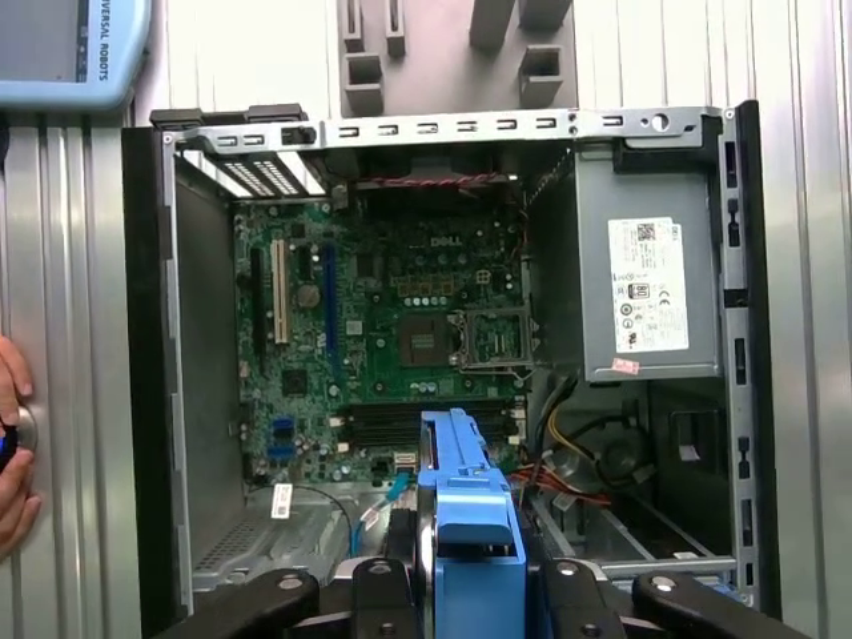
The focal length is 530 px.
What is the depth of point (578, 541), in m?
0.441
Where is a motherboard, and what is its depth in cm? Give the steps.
Location: (382, 306)
Endpoints: (238, 341), (532, 333)
Span in the image = √((532 − 238)² + (341 − 333)²) = 294 px
Physical span ≈ 24.6 cm
Depth = focal length × physical span / span in the image = 530 × 24.6 / 294 = 44.3 cm
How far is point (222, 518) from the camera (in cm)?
40.0
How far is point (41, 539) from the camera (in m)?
0.463
